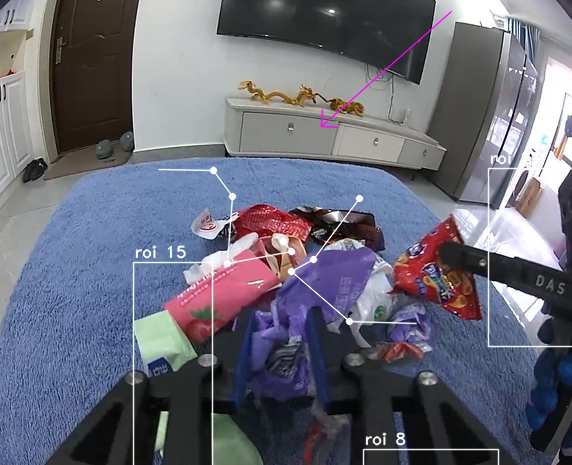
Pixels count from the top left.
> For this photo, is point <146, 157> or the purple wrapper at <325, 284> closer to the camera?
The purple wrapper at <325, 284>
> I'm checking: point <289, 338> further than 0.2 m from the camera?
Nope
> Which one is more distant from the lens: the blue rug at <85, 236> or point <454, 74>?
Point <454, 74>
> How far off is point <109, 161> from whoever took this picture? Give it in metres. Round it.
1.37 m
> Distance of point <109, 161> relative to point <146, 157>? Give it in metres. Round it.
0.34 m
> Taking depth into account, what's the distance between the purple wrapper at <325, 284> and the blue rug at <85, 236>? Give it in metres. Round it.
0.26 m
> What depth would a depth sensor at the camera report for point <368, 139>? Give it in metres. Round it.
1.51 m
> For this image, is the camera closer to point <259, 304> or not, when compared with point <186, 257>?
Yep
